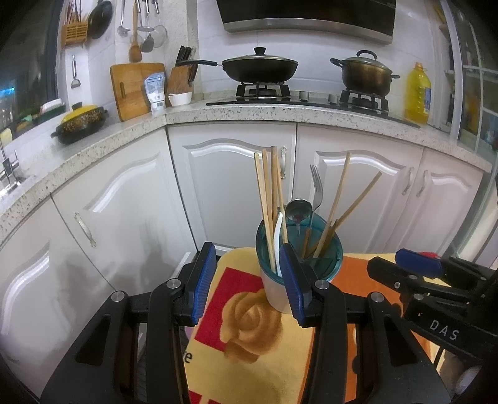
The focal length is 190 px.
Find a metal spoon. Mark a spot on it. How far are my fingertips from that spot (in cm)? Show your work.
Where the fingertips would meet: pixel (246, 253), depth ≈ 13.1 cm
Metal spoon: pixel (298, 209), depth ≈ 27.1 cm
Forward = object depth - fingertip depth = 27.1 - 13.1 = 14.0 cm
Right of the fingertips ≈ 7.5 cm
Down from the fingertips ≈ -2.6 cm
Distance = √(forward² + right² + down²) = √(14.0² + 7.5² + (-2.6)²) = 16.1 cm
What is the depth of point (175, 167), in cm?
71.2
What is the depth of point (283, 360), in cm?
21.0
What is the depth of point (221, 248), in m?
0.918
